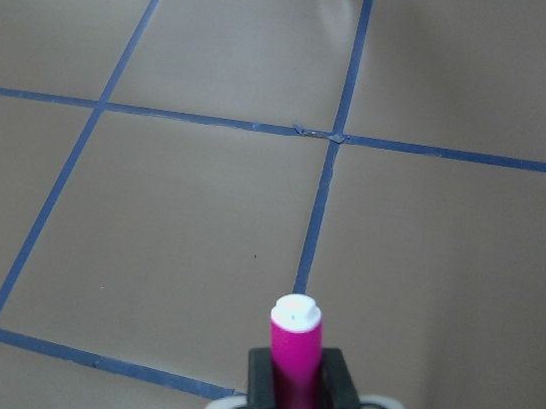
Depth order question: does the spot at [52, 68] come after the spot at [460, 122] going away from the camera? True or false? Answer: True.
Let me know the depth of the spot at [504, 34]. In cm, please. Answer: About 46.8 centimetres.
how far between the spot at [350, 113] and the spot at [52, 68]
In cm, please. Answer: About 33.0 centimetres.
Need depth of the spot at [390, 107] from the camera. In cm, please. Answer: About 43.9 centimetres.
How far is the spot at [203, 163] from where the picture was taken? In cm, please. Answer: About 42.8 centimetres.
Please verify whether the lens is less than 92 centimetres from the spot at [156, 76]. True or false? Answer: True.
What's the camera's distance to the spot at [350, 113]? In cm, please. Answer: About 44.0 centimetres.
